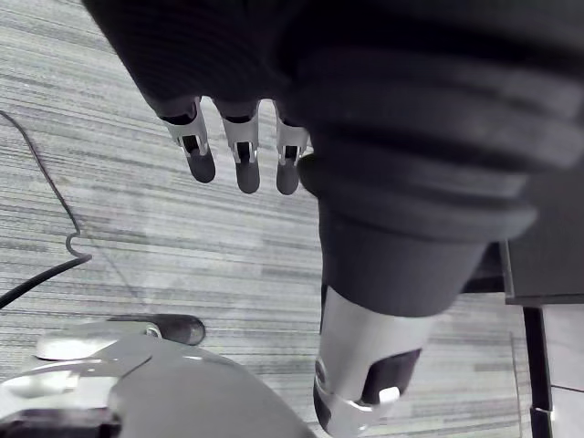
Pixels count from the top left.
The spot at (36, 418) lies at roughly 11.9 centimeters from the camera.
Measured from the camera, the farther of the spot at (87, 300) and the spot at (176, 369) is the spot at (87, 300).
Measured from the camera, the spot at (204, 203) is 63.3 centimeters away.
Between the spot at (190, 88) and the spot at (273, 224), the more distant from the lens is the spot at (273, 224).
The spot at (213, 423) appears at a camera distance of 7.4 centimeters.
